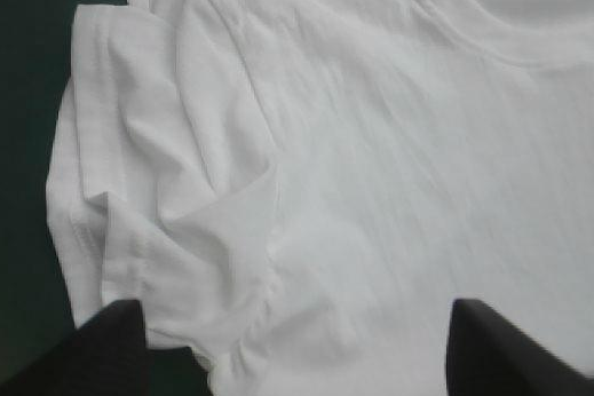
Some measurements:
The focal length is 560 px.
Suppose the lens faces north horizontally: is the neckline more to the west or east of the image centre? East.
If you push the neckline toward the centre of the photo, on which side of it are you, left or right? Right.
